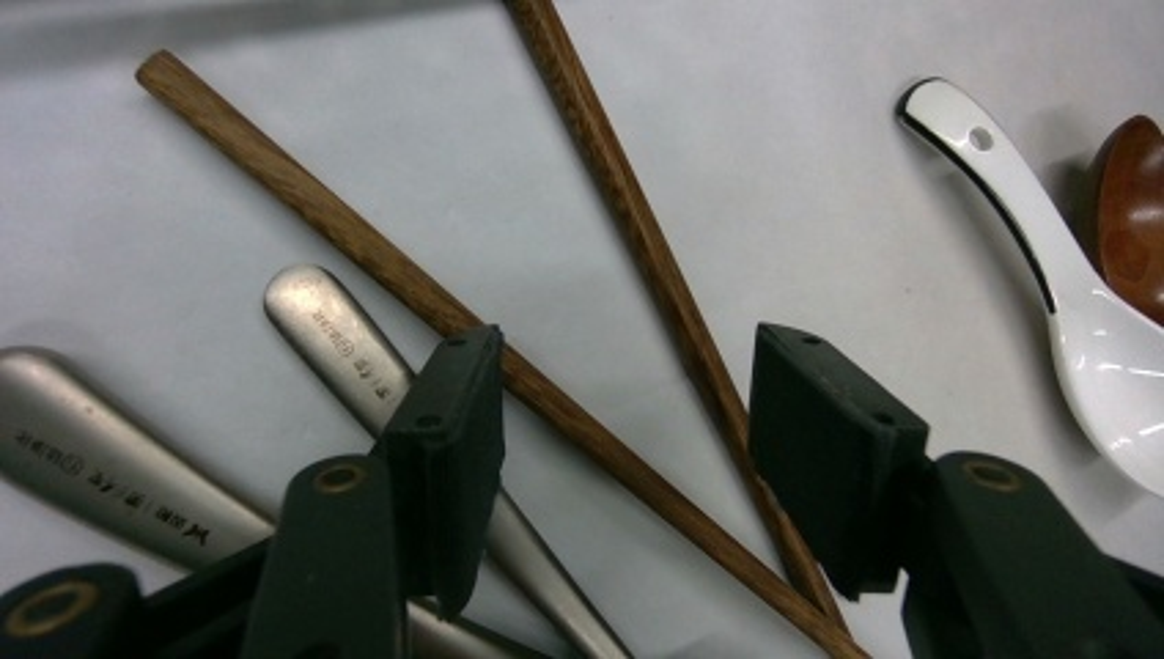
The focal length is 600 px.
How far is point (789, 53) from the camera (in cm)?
14.3
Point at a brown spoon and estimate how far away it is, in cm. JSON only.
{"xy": [1121, 218], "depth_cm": 15.9}
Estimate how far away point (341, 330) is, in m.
0.103
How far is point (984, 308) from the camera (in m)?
0.161
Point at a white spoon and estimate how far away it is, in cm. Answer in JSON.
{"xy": [1104, 339], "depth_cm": 15.9}
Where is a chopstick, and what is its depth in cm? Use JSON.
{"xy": [177, 86], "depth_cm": 9.6}
